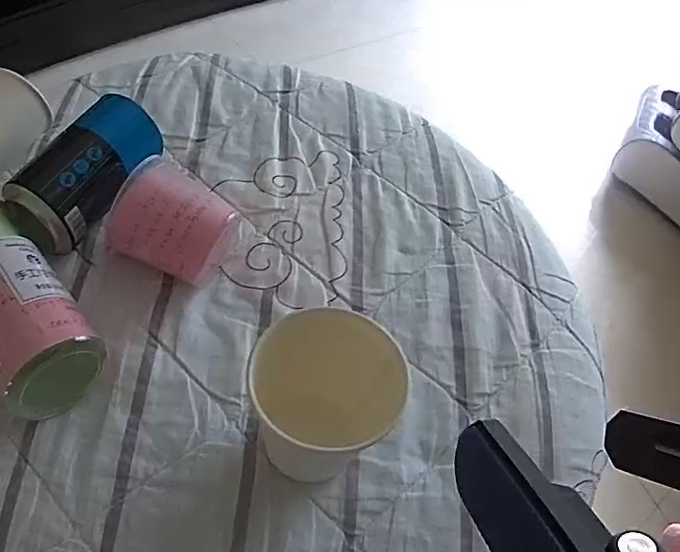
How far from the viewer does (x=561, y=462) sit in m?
0.344

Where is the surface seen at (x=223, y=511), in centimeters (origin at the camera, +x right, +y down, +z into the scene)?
(-5.9, 12.9, 29.3)

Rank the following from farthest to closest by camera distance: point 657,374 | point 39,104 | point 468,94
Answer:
point 468,94, point 657,374, point 39,104

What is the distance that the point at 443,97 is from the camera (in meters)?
1.749

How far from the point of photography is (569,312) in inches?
16.36

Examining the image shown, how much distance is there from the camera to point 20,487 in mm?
273

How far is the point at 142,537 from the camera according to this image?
0.275 meters

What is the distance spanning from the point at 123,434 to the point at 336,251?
19.1cm

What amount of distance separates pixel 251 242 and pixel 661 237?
1.579m

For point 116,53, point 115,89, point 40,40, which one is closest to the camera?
point 115,89

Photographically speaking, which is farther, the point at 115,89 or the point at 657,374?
the point at 657,374

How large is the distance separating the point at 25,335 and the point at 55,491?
0.300 feet

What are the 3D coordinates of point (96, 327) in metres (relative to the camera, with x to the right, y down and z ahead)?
(-0.152, 0.033, 0.343)

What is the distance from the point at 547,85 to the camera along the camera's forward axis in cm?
192.4

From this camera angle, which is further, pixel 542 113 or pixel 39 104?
pixel 542 113

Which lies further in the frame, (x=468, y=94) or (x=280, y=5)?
(x=280, y=5)

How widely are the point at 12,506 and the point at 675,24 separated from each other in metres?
3.414

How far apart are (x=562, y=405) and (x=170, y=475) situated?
0.831ft

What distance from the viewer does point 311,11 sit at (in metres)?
1.945

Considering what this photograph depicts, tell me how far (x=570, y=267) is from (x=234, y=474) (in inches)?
51.62

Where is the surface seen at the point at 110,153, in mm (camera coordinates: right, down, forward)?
(-152, -83, 362)

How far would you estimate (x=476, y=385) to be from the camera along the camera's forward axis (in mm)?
365

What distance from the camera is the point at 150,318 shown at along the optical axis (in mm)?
355
